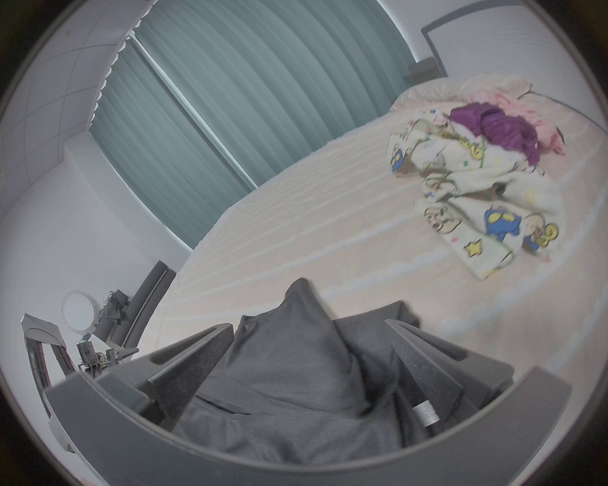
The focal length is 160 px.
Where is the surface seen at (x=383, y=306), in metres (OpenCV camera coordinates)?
(0.073, 0.058, 0.135)

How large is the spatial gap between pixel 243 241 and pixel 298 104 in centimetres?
119.6

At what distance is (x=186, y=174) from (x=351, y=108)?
67.30 inches

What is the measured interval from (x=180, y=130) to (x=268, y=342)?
1916mm

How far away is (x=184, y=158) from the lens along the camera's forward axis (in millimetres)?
1340

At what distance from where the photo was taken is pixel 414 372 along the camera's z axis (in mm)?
54

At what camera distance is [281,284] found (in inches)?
10.39

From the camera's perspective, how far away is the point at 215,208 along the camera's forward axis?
1.737 m

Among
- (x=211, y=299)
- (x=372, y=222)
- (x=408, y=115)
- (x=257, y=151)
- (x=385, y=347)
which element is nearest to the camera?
(x=385, y=347)

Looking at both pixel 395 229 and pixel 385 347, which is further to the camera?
pixel 395 229

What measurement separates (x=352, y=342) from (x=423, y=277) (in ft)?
0.318

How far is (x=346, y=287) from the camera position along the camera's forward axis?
7.56 inches

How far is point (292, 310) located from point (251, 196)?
1065mm

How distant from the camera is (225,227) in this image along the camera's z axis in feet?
2.868

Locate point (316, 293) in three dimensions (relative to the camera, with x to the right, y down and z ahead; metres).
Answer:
(0.017, 0.067, 0.211)

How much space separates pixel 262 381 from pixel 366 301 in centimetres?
14.1

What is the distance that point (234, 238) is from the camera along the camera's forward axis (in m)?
0.615

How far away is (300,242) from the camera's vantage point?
32.3cm

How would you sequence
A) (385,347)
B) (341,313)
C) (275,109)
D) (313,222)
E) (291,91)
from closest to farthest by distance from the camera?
(385,347) < (341,313) < (313,222) < (291,91) < (275,109)

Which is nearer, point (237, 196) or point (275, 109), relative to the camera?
point (275, 109)

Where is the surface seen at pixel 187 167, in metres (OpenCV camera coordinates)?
(-1.225, -0.791, 1.408)

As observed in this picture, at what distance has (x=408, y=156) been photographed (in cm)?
22.6

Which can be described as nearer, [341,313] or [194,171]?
[341,313]
